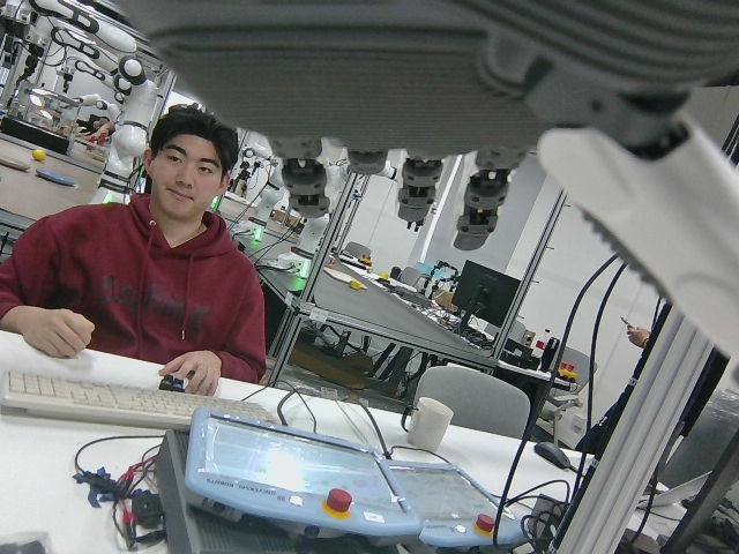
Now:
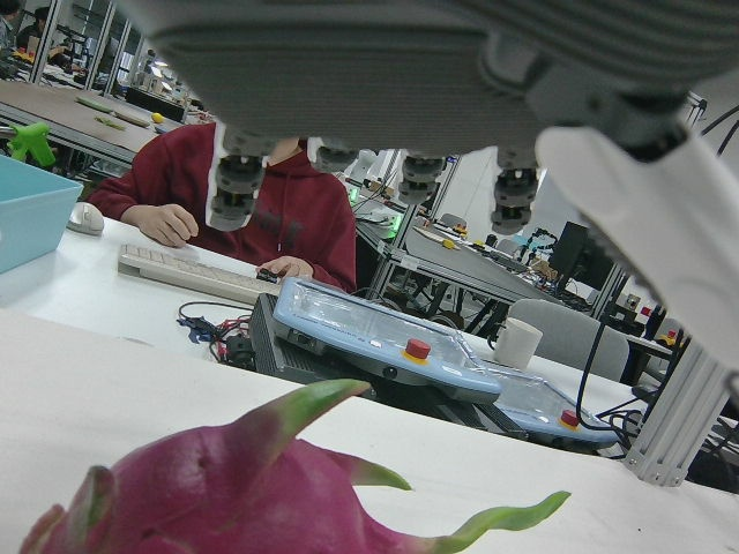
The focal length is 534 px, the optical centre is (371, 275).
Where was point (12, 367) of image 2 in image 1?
out of view
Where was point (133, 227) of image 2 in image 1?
[16, 336]
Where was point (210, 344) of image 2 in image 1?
[113, 507]
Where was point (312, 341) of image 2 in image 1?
[228, 509]
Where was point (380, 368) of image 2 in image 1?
[301, 527]
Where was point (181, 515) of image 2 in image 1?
out of view
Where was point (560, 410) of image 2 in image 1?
[476, 512]
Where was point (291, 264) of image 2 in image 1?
[198, 365]
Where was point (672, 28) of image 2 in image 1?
on the gripper
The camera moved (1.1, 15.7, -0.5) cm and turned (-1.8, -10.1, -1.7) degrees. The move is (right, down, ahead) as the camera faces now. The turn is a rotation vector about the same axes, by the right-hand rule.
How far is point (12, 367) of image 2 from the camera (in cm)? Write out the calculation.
In image 1: out of view, so can't triangulate
Depth ≈ 34.8 cm
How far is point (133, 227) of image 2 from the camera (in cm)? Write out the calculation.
In image 1: (16, 336)
Lens distortion: small
Without the rotation = (16, 336) rotated by (1.8, 10.1, 1.7) degrees = (138, 306)
Disparity in y = 306 - 227 = 79 px
Pixels from centre = 306 - 275 = 31 px
Depth = (focal length × move down - pixels from centre × move ahead) / disparity = (534 × 15.7 - 31 × (-0.5)) / 79 = (8383.8 - (-15.5)) / 79 = 8399.3 / 79 = 106.3 cm
